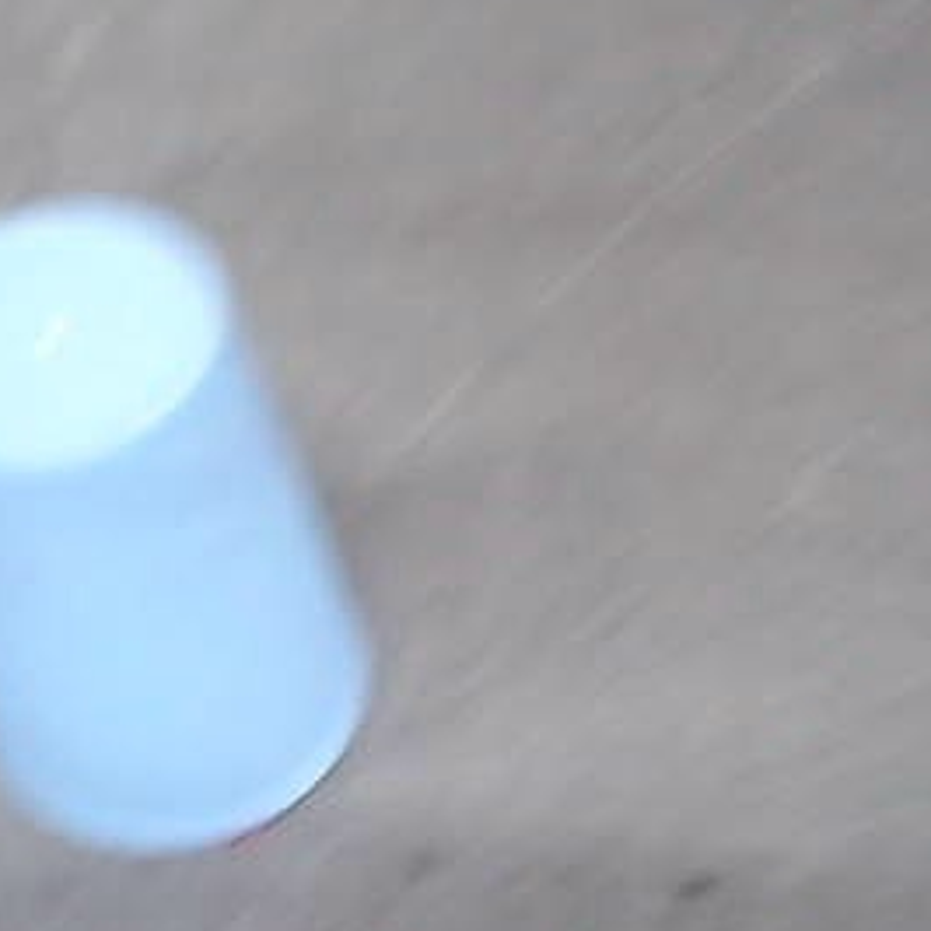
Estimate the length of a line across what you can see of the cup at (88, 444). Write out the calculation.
True size ≈ 12.7 cm
Edge pixels: (5, 214), (230, 839)
Size in pixels = √((230 − 5)² + (839 − 214)²) = 664 px
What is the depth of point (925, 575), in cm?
33.8
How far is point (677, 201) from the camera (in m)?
0.40
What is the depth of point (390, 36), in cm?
45.2
